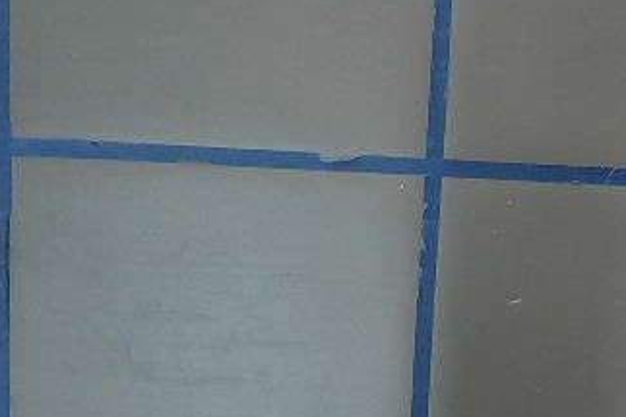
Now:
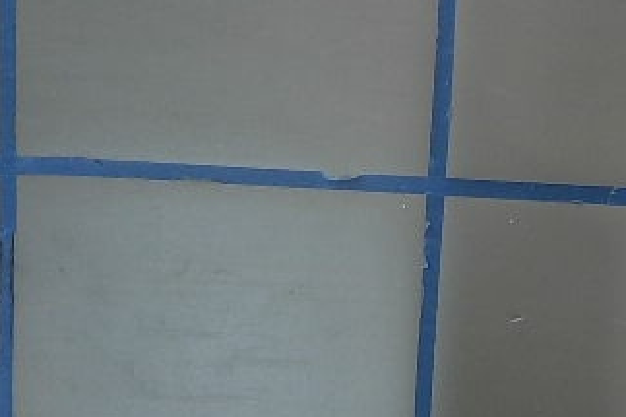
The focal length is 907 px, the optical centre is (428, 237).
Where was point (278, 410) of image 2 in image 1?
[275, 392]
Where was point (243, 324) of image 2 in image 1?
[240, 307]
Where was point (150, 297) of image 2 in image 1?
[147, 280]
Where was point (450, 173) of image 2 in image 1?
[448, 154]
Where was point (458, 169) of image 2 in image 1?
[456, 150]
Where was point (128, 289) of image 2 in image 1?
[125, 272]
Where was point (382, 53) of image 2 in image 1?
[379, 33]
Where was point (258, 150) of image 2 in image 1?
[255, 131]
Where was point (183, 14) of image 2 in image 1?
out of view
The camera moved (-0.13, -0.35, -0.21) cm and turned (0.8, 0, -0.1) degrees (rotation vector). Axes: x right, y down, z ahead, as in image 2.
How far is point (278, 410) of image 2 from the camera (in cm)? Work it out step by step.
In image 1: (275, 392)
Lens distortion: small
With the camera's turn undone = (275, 392) rotated by (-0.8, 0, 0.1) degrees = (274, 405)
Disparity in y = 405 - 410 = -5 px, too small to triangulate
Depth ~ 51.7 cm
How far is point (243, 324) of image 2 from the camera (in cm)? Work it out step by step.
In image 1: (240, 307)
Lens distortion: small
With the camera's turn undone = (240, 307) rotated by (-0.8, 0, 0.1) degrees = (240, 319)
Disparity in y = 319 - 324 = -5 px, too small to triangulate
Depth ~ 51.1 cm
